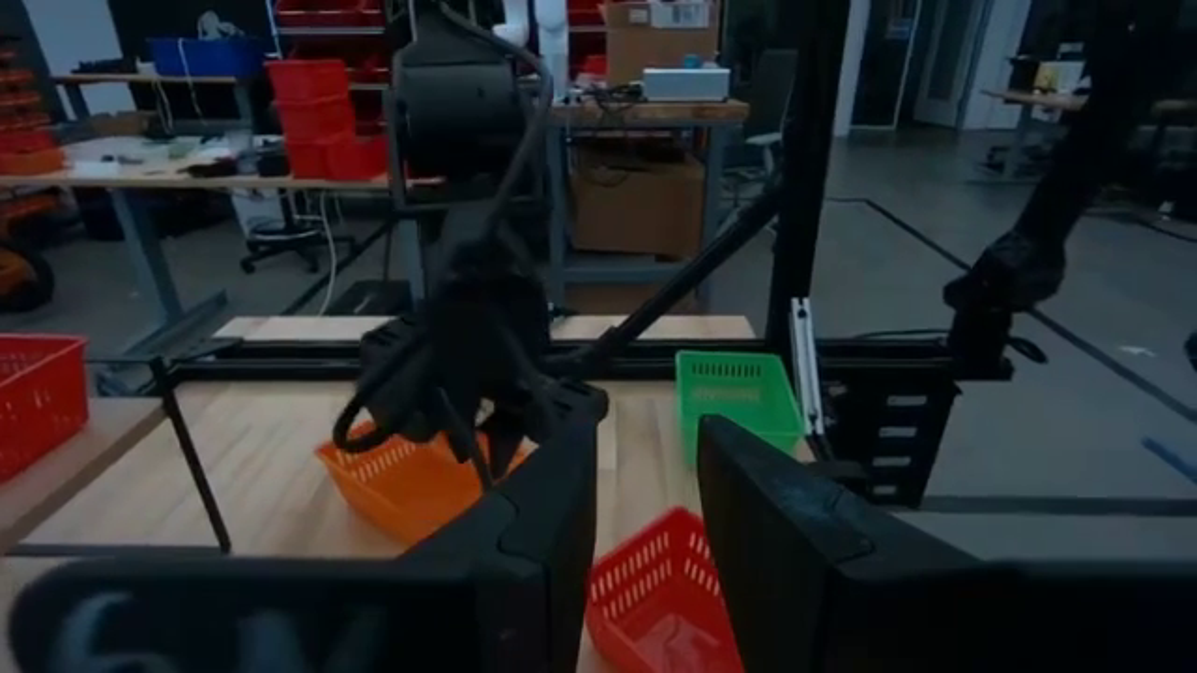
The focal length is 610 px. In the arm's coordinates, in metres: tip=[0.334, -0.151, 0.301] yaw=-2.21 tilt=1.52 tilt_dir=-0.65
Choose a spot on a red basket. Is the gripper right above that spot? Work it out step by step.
Red basket: pixel (43, 382)
Going straight down, the gripper lands: below the image
Offset right in the image ≈ -0.344 m
Offset up in the image ≈ 0.231 m
Image right, in the arm's axes = (cos(yaw), sin(yaw)) = (cos(-2.21), sin(-2.21)) = (-0.597, -0.803)
Image up, in the arm's axes = (-sin(yaw), cos(yaw)) = (0.803, -0.597)
Move = offset right × image right + offset up × image up = -0.344 × (-0.597, -0.803) + 0.231 × (0.803, -0.597) = (0.391, 0.138) m
Target = tip + move = (0.334, -0.151) + (0.391, 0.138) = (0.725, -0.013) m
Distance to move = √(0.391² + 0.138²) = 0.415 m
Lined up (within 0.02 m)? 0.415 ≥ 0.02, so no
